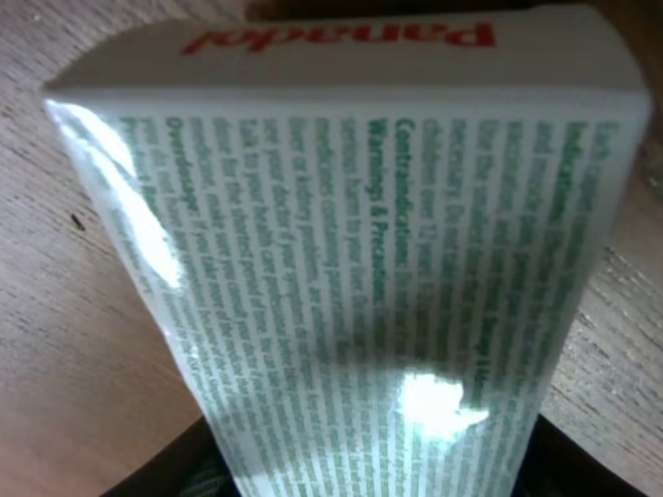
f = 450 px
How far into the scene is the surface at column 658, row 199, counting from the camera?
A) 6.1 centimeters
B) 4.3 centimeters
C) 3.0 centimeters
A
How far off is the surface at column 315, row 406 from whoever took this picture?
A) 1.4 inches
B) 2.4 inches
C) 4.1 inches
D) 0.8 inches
B
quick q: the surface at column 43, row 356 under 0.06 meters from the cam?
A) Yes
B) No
B
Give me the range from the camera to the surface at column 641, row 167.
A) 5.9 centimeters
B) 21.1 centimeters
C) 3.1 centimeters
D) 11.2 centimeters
A
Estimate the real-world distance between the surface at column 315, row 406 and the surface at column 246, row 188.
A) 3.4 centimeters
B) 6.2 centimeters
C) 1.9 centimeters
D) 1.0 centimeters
A
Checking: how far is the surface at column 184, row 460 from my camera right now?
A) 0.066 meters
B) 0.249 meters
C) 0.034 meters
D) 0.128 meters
A
